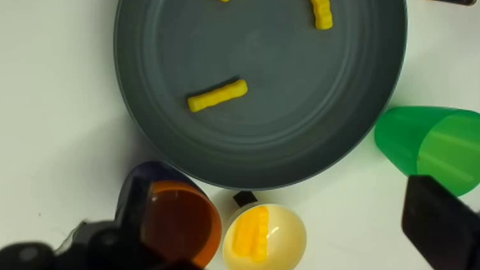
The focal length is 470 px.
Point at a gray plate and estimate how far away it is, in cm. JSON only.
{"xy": [267, 51], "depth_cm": 41.5}
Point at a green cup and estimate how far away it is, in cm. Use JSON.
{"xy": [454, 149], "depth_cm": 43.1}
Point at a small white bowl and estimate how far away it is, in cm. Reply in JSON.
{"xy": [286, 241], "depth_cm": 45.3}
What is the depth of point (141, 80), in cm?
38.6
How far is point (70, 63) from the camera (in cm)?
38.6
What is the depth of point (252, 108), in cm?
42.5
